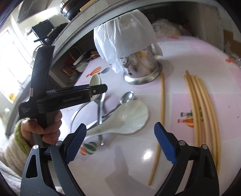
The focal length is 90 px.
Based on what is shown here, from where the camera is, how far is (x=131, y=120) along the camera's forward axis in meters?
0.175

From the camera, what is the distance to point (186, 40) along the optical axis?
0.823 feet

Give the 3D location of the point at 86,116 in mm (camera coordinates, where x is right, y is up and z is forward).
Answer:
(-94, -46, 246)

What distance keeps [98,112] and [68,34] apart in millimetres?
474

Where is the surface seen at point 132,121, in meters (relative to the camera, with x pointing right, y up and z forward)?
(0.025, -0.042, 0.171)

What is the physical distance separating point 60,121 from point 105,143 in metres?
0.098

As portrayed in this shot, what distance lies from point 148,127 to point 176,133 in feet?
0.161

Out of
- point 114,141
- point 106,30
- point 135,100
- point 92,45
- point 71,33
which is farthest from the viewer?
point 92,45

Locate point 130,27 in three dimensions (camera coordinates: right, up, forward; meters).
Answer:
(0.018, 0.121, 0.121)

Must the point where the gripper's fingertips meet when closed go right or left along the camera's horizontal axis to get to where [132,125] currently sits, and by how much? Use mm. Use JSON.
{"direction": "right", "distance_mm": 23}

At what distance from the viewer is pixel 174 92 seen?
0.163 meters

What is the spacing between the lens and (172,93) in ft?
0.536

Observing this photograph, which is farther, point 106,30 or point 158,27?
point 158,27

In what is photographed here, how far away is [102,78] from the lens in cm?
33.7

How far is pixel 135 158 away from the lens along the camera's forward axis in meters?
0.124

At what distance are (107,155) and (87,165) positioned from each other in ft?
0.175

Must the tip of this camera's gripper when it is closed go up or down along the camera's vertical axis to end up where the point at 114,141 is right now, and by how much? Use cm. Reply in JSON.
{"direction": "down", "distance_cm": 4.2}

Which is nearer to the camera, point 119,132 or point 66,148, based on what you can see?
point 66,148

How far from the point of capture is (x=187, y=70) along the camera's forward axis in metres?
0.171

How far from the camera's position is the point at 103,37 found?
0.143m

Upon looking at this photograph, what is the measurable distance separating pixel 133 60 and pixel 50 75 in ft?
3.698

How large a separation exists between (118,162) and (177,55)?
316 mm

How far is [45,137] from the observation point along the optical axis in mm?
119

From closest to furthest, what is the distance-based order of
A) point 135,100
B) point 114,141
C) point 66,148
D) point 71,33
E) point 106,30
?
point 66,148
point 106,30
point 114,141
point 135,100
point 71,33

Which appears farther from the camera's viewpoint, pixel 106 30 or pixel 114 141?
pixel 114 141

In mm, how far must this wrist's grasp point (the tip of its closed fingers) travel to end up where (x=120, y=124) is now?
51

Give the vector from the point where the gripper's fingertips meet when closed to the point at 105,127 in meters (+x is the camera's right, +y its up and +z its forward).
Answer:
(-0.028, -0.018, 0.047)
